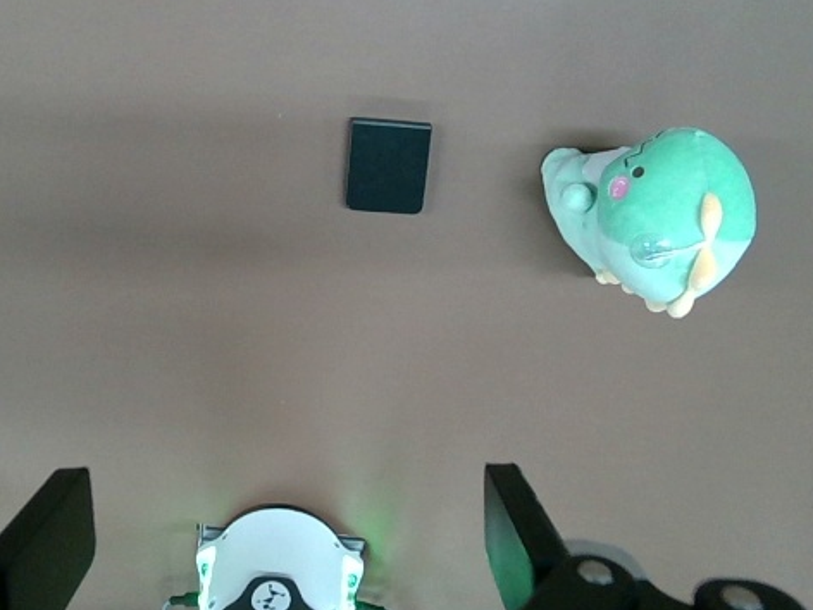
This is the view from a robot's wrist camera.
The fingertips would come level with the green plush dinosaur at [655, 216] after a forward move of 29.1cm.
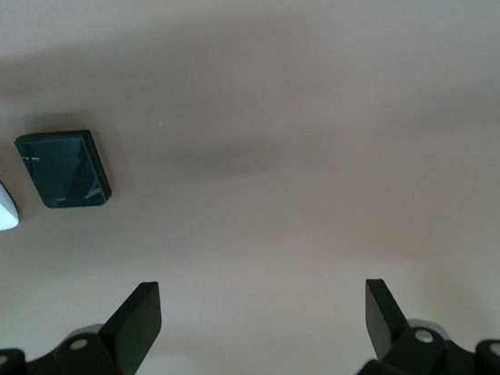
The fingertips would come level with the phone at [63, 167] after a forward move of 19.8cm.
